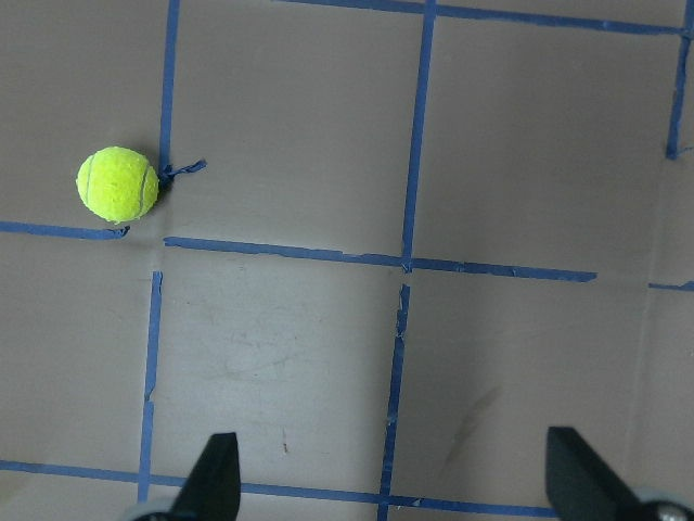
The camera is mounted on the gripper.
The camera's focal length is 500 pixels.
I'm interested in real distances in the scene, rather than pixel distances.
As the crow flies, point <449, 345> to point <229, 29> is 37 centimetres.
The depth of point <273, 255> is 49 centimetres.
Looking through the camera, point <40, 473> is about 50 centimetres away.
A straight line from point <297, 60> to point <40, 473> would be 48 centimetres long.
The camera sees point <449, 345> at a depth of 49 centimetres.
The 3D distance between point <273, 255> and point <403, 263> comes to 13 centimetres.
